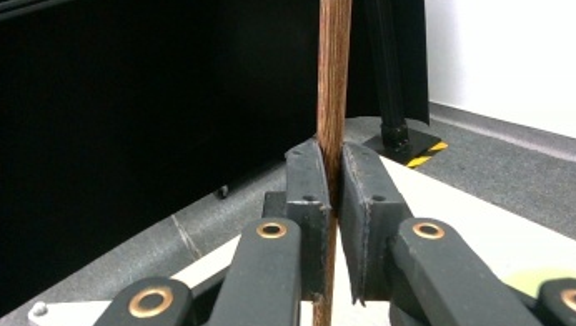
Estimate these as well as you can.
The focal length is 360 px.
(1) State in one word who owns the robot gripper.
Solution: Unknown
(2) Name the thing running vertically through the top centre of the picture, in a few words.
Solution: a brown wooden stick
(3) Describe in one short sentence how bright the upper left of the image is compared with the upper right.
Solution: The upper left is almost entirely black, while the upper right is bright white.
(4) Would you say the spot at (448, 222) or the chopstick at pixel (333, 50) is farther from the camera? Reply in plain English.
Solution: The spot at (448, 222) is farther.
(5) How much distance separates the camera from the spot at (488, 155)? Reply in plain English.
Solution: I'd estimate 1.50 m.
(6) Could you tell me how far apart the chopstick at pixel (333, 50) and the spot at (488, 155) really are? Reply in plain English.
Solution: Somewhere around 1.64 m.
